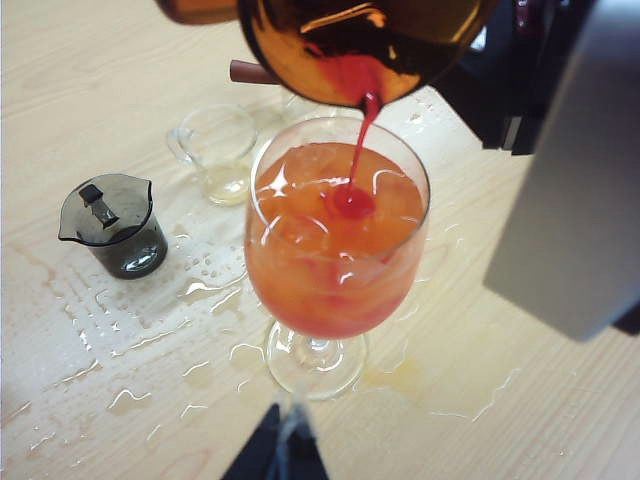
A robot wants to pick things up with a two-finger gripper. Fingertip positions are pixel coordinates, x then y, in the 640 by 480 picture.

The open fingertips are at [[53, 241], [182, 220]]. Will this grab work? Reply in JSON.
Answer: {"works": true}

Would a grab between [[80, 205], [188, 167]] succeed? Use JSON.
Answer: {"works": false, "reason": "slips"}

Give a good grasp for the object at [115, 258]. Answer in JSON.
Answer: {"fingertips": [[58, 262], [176, 201]]}

